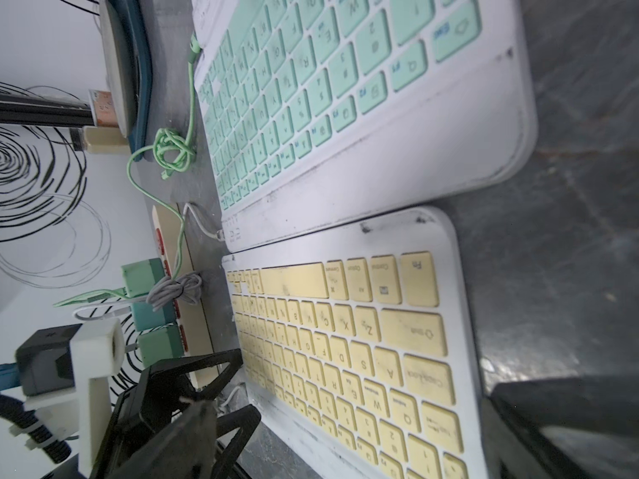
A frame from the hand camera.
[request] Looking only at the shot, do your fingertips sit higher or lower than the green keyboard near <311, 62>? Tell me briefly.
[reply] In the shot, the fingertips appear lower than the green keyboard near <311, 62>.
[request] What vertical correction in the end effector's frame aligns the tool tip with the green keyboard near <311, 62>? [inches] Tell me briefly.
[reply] Shift 4.0 in up.
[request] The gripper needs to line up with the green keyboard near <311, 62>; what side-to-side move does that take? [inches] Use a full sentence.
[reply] The lateral offset of the green keyboard near <311, 62> from the gripper fingertips is 0.7 in left.
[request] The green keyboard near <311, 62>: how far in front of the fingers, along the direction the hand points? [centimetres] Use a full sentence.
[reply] Along where the gripper points, the separation between its tips and the green keyboard near <311, 62> is 8.6 cm.
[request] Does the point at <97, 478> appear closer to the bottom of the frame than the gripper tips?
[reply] Yes.
